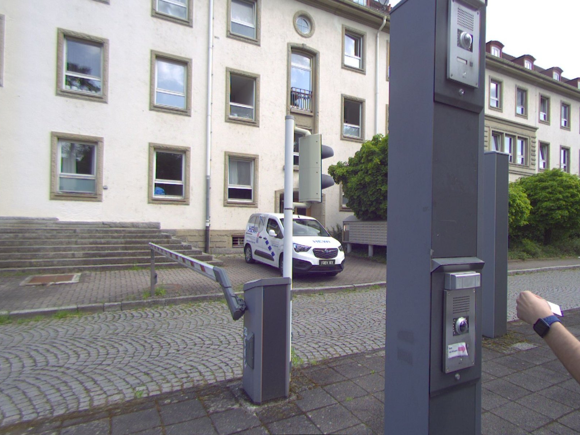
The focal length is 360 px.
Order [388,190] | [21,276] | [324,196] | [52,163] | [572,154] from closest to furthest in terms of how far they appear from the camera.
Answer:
1. [388,190]
2. [324,196]
3. [21,276]
4. [52,163]
5. [572,154]

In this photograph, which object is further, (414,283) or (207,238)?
(207,238)

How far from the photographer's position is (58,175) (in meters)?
13.4

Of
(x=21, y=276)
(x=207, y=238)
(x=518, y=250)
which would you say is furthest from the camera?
(x=518, y=250)

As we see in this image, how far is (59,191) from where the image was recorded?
1285 centimetres

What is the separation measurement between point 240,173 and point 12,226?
983cm

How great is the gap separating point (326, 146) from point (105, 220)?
12487mm

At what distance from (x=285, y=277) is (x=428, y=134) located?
29.8ft

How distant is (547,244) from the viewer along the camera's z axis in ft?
58.6

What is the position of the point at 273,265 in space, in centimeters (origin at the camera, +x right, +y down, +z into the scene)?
(-55, 153, 1184)

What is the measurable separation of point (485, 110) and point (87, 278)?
971 centimetres

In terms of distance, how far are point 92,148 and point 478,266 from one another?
1358cm

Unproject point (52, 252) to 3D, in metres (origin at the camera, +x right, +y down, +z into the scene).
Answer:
(-6.56, 0.94, 10.32)

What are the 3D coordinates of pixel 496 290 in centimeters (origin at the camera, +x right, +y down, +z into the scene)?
(493, 169, 822)

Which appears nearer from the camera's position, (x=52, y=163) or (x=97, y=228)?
(x=97, y=228)

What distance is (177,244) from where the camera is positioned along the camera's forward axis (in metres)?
12.0

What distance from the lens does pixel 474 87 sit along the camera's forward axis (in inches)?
51.2

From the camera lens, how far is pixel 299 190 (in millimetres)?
3152

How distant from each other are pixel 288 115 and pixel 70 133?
12778mm

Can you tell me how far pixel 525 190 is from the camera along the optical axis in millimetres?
18287

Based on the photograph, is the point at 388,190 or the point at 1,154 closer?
the point at 388,190

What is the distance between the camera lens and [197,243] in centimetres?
1492

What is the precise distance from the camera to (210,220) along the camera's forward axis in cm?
1520
